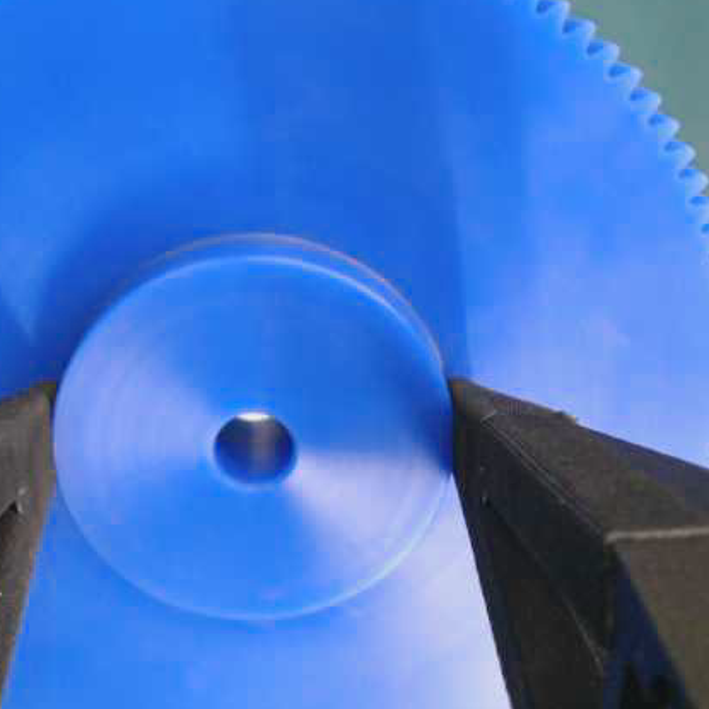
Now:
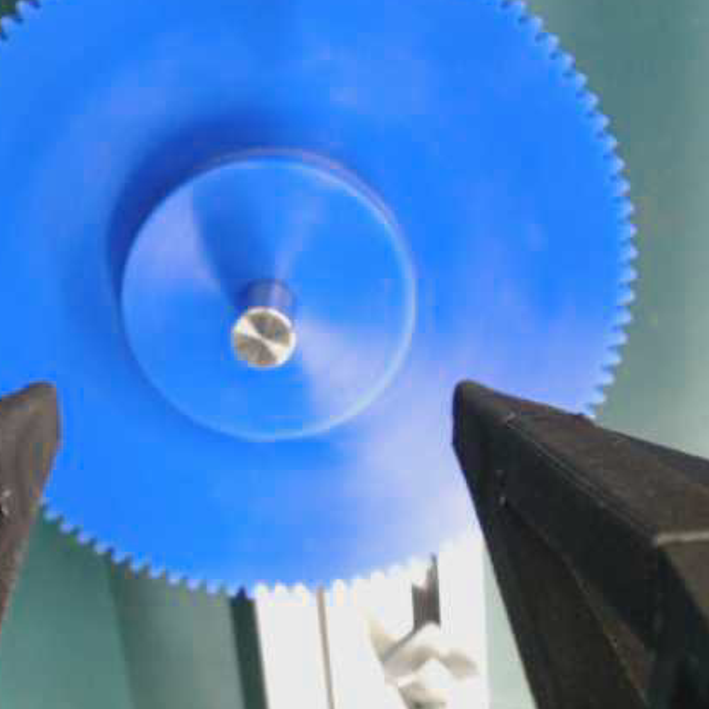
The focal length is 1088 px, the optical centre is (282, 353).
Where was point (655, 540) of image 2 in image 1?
on the gripper
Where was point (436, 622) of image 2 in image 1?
hidden
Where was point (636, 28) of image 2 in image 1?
out of view
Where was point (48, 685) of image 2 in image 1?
out of view
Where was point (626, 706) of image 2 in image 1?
on the gripper
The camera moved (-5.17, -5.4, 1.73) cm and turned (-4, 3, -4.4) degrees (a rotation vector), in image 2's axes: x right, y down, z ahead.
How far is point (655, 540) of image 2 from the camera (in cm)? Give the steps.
Match in image 1: it moves with the camera, so can't triangulate
Depth by eye ≈ 10.0 cm
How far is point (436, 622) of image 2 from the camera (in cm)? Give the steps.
Match in image 1: hidden, so can't triangulate
Depth by eye ≈ 29.2 cm
